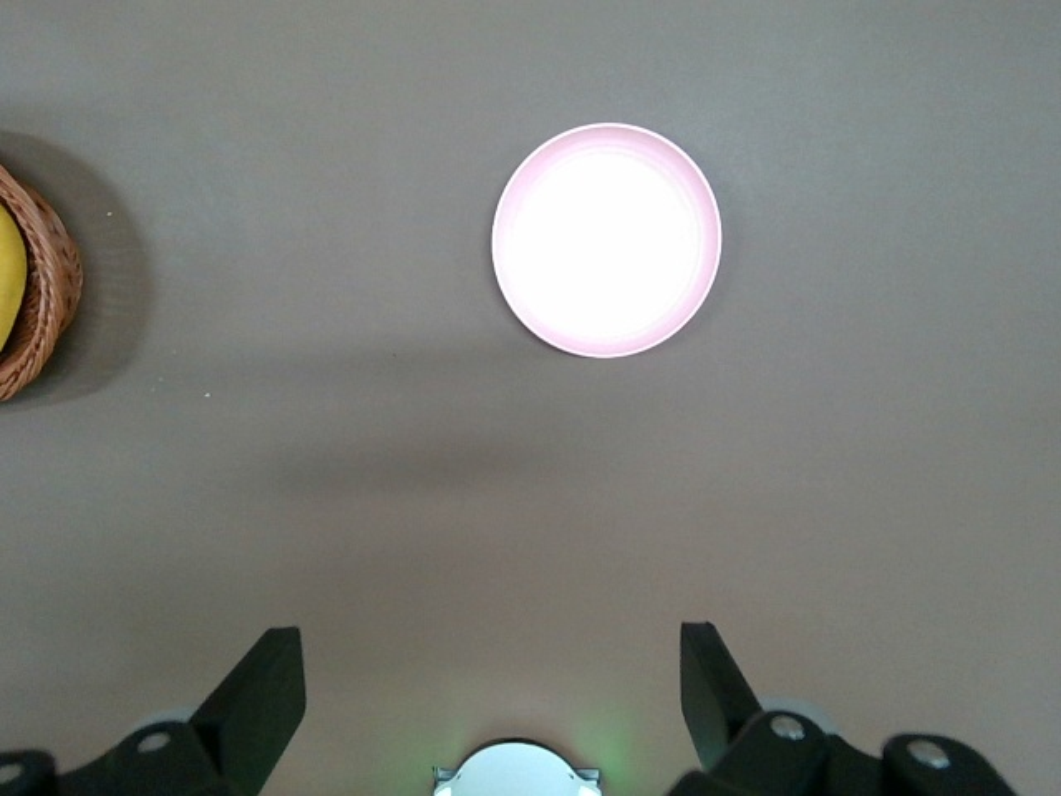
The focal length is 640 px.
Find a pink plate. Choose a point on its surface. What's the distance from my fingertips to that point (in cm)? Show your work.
Where the fingertips would meet: pixel (492, 634), depth ≈ 16.4 cm
Pink plate: pixel (605, 223), depth ≈ 55.8 cm
Forward = object depth − fingertip depth = 55.8 − 16.4 = 39.4 cm
Right of the fingertips ≈ 7.3 cm
Down from the fingertips ≈ -21.4 cm
Total distance = √(forward² + right² + down²) = √(39.4² + 7.3² + (-21.4)²) = 45.4 cm
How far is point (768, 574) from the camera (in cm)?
64.0
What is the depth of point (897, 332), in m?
0.58
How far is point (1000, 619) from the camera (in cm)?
64.1
